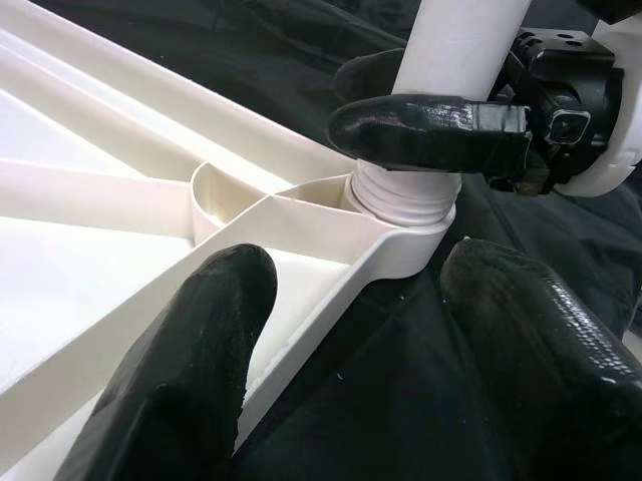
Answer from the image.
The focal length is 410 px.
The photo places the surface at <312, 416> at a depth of 15.1cm.
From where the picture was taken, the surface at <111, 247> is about 17.3cm away.
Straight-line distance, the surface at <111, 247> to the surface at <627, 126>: 20.0cm.
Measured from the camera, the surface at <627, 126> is 13.3cm away.
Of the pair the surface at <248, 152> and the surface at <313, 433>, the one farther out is the surface at <248, 152>.
